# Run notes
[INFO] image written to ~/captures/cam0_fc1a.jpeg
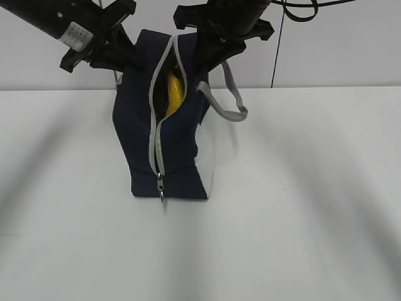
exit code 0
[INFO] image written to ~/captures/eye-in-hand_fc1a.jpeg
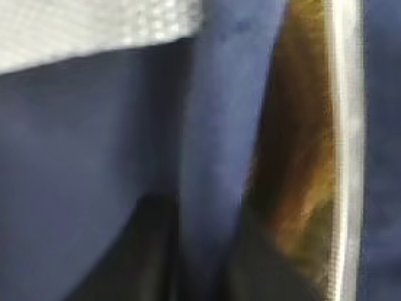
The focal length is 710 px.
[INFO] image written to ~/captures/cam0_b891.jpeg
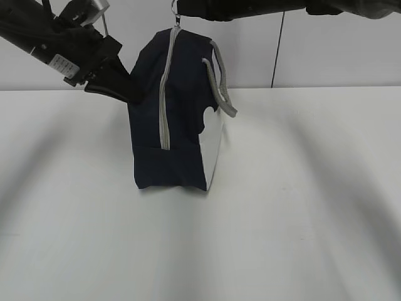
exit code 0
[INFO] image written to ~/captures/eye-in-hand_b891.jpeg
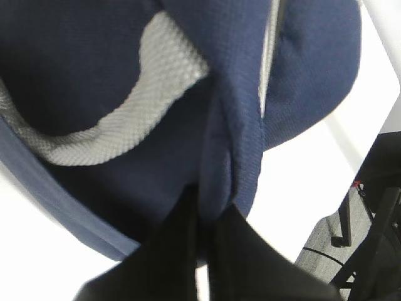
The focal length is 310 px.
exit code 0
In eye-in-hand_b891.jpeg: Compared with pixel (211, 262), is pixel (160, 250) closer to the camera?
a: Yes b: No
a: Yes
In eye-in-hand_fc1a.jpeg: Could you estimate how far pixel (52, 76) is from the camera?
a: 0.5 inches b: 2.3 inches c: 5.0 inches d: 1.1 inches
c: 5.0 inches
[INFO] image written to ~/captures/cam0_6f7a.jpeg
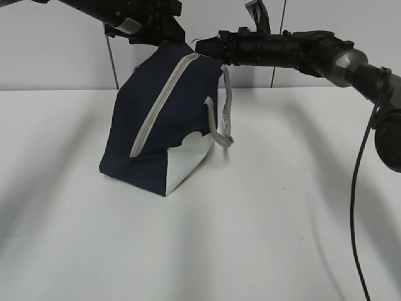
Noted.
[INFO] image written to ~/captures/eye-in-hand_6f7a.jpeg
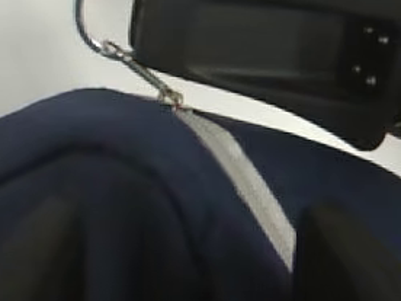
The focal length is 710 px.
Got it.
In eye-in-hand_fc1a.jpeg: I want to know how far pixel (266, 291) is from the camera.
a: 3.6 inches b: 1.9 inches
a: 3.6 inches
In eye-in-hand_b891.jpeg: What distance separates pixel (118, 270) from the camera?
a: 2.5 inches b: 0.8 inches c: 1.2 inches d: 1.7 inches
a: 2.5 inches
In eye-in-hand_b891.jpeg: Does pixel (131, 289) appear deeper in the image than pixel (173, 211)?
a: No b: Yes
a: No
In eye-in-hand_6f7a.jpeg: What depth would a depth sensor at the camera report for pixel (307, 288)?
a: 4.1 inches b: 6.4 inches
a: 4.1 inches
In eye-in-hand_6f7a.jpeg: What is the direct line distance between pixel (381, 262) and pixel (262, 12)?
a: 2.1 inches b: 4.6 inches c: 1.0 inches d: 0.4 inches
b: 4.6 inches
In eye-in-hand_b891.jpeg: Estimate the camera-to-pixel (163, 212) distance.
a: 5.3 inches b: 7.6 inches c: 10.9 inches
a: 5.3 inches
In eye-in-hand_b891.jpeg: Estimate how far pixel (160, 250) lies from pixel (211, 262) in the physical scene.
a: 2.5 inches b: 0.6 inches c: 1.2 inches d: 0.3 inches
c: 1.2 inches
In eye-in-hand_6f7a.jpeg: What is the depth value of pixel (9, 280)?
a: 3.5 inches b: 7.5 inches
a: 3.5 inches
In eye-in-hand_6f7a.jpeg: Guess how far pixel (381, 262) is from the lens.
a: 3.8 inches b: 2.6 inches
a: 3.8 inches
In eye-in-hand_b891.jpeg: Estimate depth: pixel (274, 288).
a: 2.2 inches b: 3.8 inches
a: 2.2 inches
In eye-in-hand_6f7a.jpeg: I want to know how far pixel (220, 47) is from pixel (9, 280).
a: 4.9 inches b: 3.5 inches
a: 4.9 inches
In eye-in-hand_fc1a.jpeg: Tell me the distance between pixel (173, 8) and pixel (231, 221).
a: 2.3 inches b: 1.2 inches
b: 1.2 inches
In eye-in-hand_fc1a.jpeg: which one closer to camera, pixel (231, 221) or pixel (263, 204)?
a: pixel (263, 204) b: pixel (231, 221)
b: pixel (231, 221)
